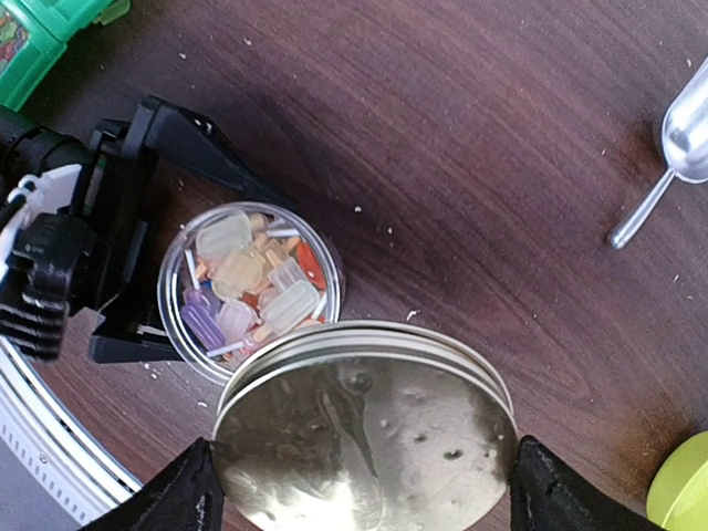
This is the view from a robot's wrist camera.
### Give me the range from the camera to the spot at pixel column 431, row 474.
3.3 in

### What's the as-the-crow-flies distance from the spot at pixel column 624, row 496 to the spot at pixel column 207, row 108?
16.9 in

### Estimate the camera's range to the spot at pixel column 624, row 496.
8.5 in

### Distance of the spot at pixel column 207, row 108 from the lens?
8.2 in

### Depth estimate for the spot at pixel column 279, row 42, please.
8.0 in

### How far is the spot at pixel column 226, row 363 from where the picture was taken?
7.0 in

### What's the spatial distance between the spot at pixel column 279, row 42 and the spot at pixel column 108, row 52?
5.6 in

